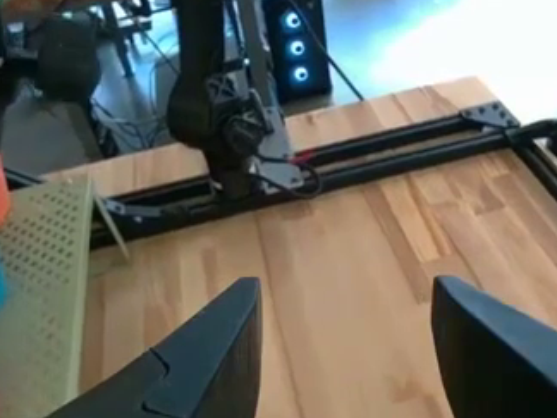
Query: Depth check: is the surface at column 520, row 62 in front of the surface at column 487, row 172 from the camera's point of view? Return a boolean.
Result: false
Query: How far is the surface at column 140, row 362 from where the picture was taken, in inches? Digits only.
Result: 2.9
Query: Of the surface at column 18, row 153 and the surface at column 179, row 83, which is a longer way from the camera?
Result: surface at column 18, row 153
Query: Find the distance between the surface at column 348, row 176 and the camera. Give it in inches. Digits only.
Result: 28.3
